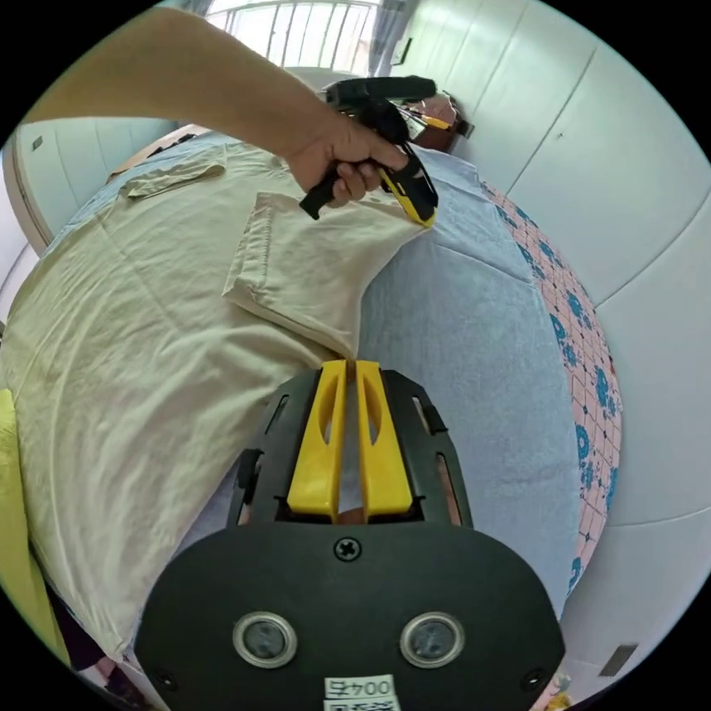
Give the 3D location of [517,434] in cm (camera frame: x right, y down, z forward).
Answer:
(20.4, 9.5, 23.6)

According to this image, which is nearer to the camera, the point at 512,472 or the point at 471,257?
the point at 512,472

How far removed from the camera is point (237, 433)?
0.558 ft

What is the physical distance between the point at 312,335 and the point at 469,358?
0.633ft

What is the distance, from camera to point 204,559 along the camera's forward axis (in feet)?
0.113

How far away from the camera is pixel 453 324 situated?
0.949ft

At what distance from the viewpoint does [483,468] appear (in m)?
0.210

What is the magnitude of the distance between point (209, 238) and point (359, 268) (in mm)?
225

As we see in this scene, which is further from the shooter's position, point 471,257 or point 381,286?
point 471,257

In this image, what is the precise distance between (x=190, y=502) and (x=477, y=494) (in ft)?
0.904

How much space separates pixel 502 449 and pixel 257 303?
0.322 metres

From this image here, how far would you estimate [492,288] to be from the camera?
1.145ft

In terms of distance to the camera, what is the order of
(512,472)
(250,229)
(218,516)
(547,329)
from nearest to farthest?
(218,516), (512,472), (250,229), (547,329)

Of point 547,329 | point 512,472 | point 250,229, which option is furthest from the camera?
point 547,329

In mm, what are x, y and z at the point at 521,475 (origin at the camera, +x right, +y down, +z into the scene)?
(204, 141, 212)

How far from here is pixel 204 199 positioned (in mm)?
317

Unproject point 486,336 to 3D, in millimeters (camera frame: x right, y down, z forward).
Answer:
(183, -29, 294)

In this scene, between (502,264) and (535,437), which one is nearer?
(535,437)

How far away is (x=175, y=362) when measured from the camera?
19.1 centimetres

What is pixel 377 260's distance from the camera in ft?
0.942

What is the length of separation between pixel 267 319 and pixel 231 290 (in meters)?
0.057

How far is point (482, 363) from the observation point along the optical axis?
272 millimetres

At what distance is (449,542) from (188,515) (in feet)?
0.673
